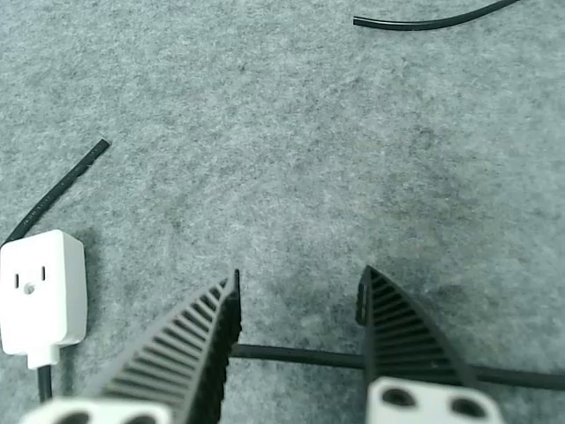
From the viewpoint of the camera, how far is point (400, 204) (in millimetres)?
182

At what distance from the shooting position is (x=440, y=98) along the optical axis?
20.3cm

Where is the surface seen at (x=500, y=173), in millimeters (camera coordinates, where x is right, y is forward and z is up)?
(101, 183, 18)

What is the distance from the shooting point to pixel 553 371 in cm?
14.8

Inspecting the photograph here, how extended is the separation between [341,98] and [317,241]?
0.267ft

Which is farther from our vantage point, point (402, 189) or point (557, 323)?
point (402, 189)

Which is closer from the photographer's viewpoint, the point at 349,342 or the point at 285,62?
the point at 349,342

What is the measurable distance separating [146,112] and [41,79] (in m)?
0.080

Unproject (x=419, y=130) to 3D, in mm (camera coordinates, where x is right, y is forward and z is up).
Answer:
(69, 197, 41)

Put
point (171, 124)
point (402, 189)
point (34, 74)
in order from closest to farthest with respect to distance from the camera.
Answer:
point (402, 189) < point (171, 124) < point (34, 74)

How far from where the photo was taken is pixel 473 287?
0.164 metres

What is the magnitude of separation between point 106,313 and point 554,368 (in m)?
0.184

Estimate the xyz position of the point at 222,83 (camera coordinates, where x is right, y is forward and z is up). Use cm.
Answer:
(-3.3, 22.5, 7.3)

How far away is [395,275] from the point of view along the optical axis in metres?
0.169

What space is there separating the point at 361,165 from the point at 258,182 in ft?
0.167

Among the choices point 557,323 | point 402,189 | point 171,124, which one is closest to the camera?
point 557,323

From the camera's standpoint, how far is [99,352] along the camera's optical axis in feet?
0.564

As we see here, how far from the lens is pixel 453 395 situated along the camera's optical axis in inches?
2.87

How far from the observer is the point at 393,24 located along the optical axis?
22.4 cm

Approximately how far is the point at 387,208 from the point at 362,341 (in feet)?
0.197

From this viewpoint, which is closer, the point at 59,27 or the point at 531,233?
the point at 531,233

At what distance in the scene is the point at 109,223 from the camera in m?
0.197

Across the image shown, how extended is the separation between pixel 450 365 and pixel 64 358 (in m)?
0.160
